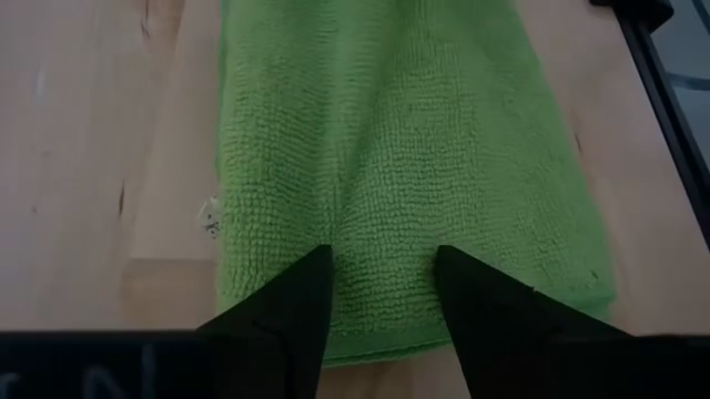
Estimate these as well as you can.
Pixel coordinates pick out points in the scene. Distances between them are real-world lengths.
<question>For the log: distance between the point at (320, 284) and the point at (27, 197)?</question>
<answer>0.101 meters.</answer>
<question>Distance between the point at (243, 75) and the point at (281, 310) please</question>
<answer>0.077 meters.</answer>
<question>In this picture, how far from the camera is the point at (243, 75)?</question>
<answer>0.110 meters.</answer>
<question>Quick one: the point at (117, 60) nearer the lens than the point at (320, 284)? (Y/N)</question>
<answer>N.</answer>
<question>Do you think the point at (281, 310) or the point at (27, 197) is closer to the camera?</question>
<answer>The point at (281, 310).</answer>
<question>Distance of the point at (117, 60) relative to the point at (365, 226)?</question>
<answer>0.116 meters.</answer>
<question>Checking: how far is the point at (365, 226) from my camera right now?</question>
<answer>0.107 meters.</answer>
